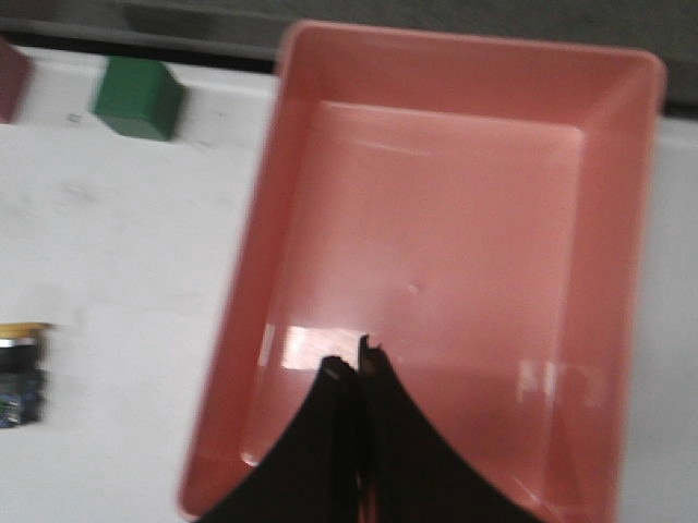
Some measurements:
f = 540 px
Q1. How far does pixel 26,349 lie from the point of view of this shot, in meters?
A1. 0.412 m

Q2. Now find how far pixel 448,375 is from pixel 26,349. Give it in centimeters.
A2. 32.0 cm

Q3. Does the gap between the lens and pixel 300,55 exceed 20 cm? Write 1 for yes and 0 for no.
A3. 1

